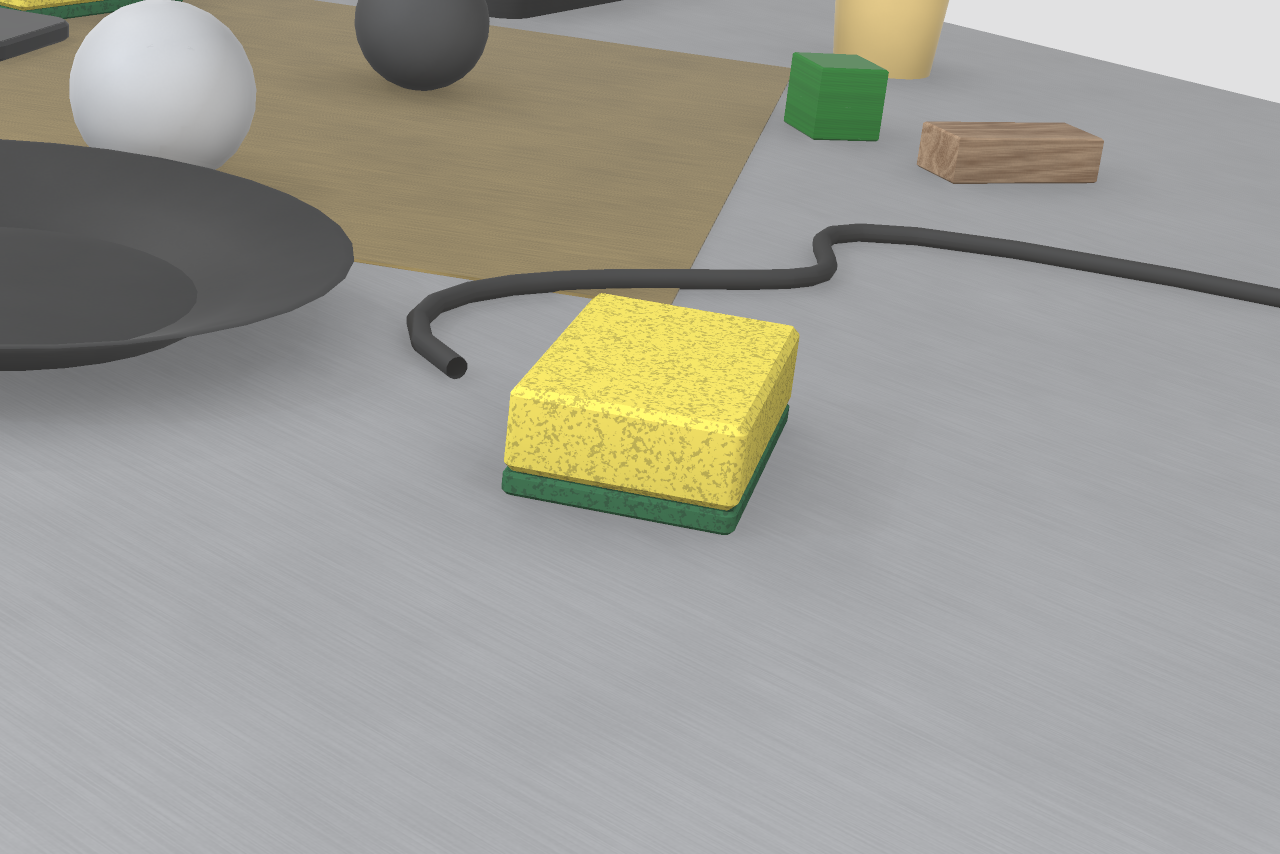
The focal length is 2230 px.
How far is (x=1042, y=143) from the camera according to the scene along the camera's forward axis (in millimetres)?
912

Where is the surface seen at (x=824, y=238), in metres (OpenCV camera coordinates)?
(0.064, -0.066, 0.774)

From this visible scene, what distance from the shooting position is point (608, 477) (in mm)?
532

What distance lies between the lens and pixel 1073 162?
0.922 meters

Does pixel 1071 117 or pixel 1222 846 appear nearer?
pixel 1222 846

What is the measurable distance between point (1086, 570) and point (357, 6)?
502mm

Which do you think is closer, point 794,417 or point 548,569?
point 548,569

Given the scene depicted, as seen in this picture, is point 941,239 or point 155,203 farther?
point 941,239

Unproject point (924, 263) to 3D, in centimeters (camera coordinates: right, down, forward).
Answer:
(10.0, -5.7, 78.2)

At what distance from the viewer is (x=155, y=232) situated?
687 millimetres

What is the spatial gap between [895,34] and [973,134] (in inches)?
7.90

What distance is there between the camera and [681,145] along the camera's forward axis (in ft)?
2.975

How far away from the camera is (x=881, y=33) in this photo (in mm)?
1090

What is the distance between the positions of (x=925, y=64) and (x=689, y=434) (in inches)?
24.53

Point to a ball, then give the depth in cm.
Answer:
(163,84), 72.5 cm

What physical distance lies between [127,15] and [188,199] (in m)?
0.079

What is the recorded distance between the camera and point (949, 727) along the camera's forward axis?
0.451 m

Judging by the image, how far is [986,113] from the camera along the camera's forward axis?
1044 millimetres
